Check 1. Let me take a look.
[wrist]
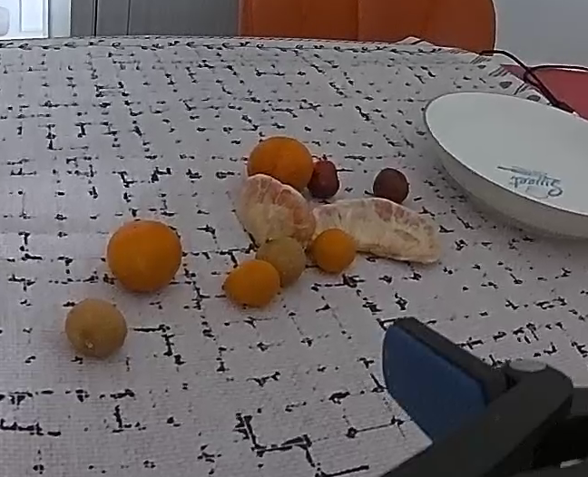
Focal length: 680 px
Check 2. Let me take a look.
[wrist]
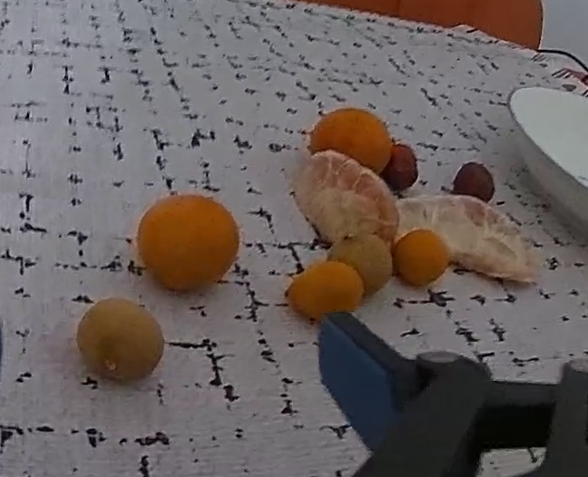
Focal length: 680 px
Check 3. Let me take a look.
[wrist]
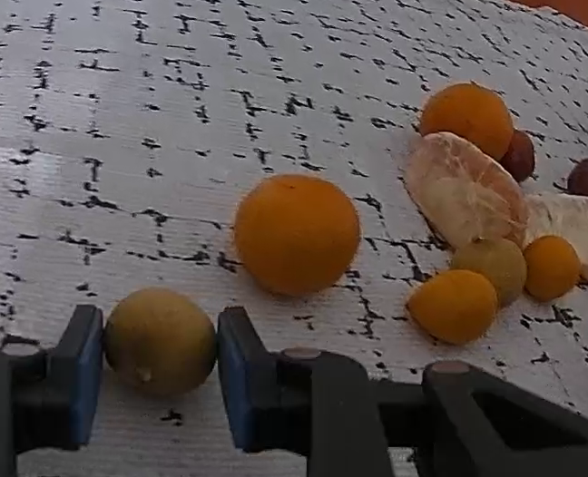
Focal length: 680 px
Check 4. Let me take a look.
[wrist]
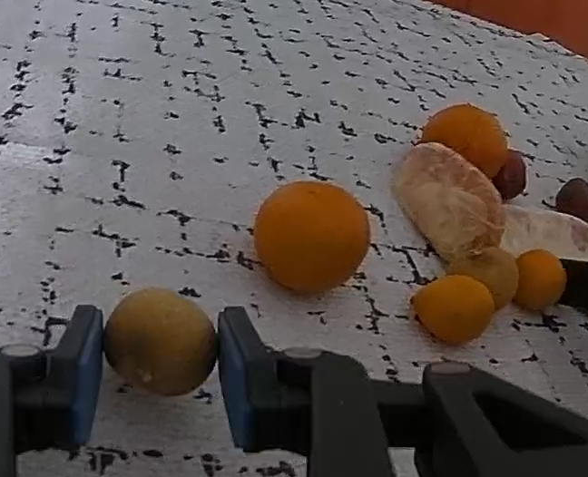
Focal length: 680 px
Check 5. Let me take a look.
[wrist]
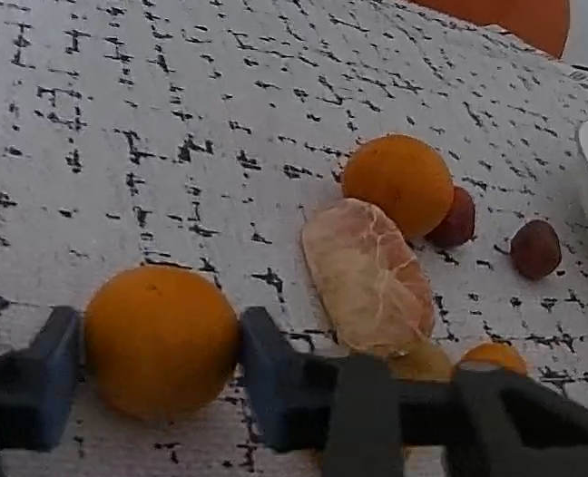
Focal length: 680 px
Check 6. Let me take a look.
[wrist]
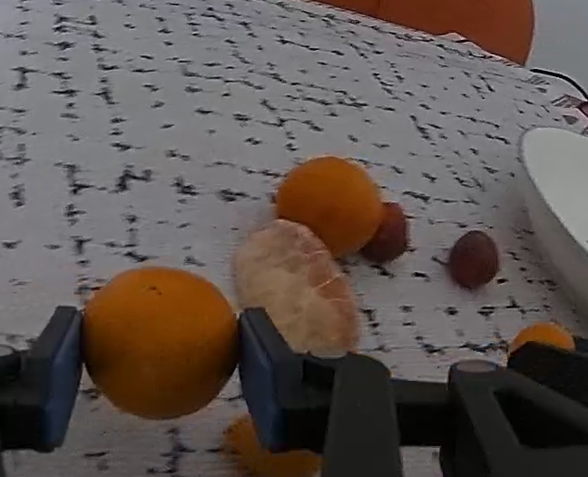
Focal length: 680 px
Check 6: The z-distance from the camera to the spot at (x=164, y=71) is 353 mm.
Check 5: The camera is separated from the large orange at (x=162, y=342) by 139 mm.
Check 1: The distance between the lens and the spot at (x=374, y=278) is 389 mm.
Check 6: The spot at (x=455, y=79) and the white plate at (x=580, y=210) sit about 170 mm from each other.
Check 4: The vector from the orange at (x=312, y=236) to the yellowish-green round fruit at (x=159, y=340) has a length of 84 mm.
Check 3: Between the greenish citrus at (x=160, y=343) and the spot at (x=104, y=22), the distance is 224 mm.
